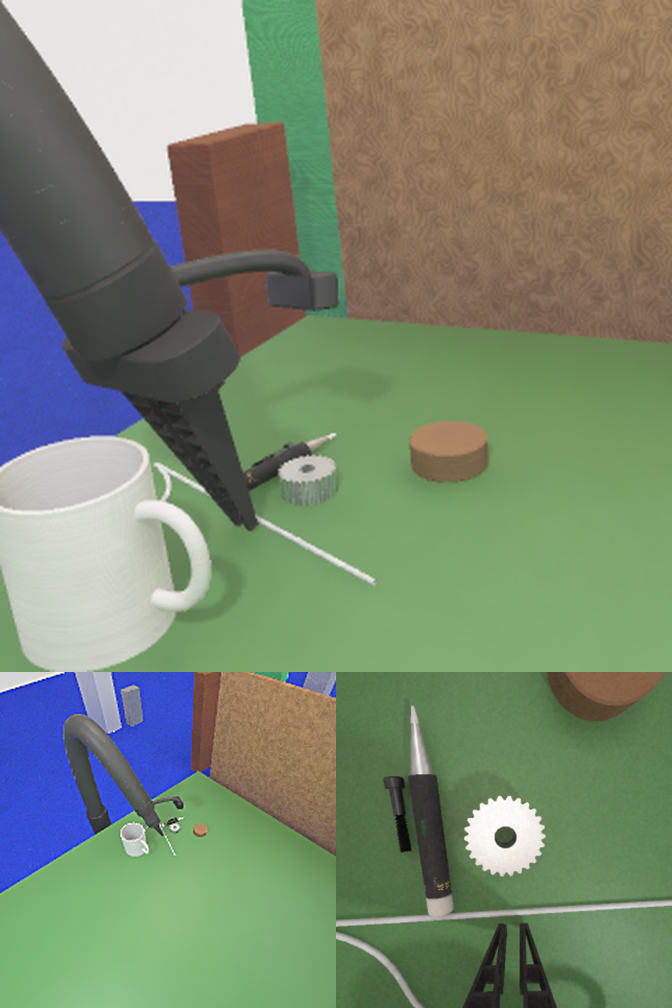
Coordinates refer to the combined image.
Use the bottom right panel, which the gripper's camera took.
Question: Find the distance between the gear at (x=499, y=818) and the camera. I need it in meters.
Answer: About 0.109 m.

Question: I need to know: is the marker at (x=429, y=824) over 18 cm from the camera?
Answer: Nope.

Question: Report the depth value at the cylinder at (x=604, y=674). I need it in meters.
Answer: About 0.096 m.

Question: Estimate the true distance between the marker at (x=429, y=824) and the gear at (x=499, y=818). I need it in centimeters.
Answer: About 3.5 cm.

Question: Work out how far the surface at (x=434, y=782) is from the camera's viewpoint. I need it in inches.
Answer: About 4.5 in.

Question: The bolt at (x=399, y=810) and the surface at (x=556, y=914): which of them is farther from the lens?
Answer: The surface at (x=556, y=914).

